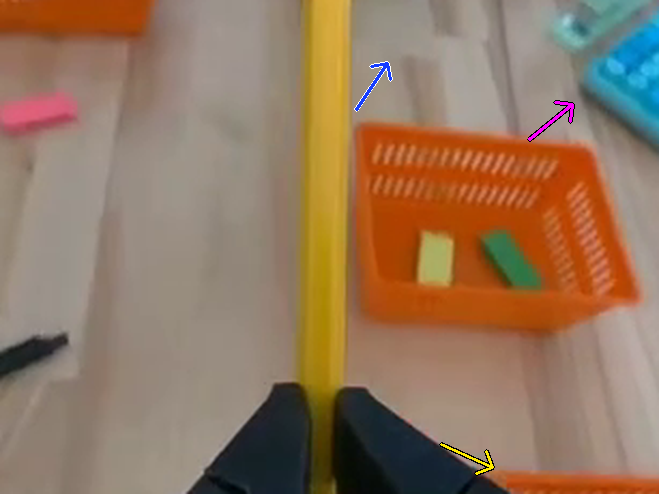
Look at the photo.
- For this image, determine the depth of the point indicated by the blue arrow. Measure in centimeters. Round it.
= 54
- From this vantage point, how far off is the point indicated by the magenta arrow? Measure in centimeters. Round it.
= 56
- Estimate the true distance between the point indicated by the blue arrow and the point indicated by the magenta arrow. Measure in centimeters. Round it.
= 15
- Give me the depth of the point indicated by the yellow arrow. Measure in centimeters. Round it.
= 38
